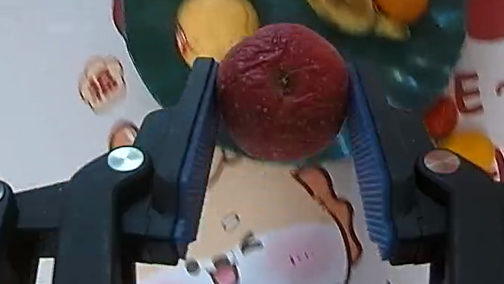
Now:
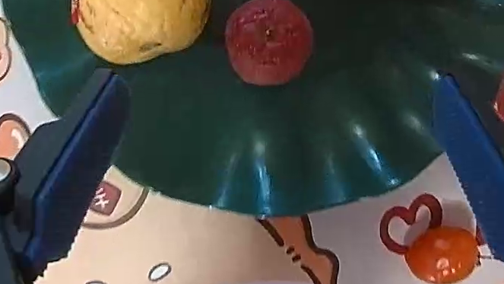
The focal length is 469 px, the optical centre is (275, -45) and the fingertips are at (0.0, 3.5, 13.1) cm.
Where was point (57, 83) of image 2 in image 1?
[165, 90]
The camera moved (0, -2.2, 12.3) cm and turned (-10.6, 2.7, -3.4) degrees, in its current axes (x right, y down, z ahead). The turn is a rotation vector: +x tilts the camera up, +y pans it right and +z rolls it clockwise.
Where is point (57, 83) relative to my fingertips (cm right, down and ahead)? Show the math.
In image 1: (165, 90)
Lens distortion: noticeable, but triangulation still works here
Corrected for the turn = (165, 90) rotated by (10.6, -2.7, 3.4) degrees = (140, -6)
Disparity in y = -6 - 83 = -89 px
Pixels from centre = -6 - (-45) = 39 px
Depth = (focal length * move down - pixels from centre * move ahead) / disparity = (469 * (-2.2) - 39 * 12.3) / (-89) = (-1031.8 - 479.7) / (-89) = -1511.5 / (-89) = 17.0 cm
Right of the camera ~ -8.8 cm
Down from the camera ~ 5.2 cm
Offset = (right, down, depth) - fingertips = (-8.8, 5.2, 17.0) - (0.0, 3.5, 13.1) = (-8.8, 1.7, 3.9) cm
Is that point where the fingertips would close? no
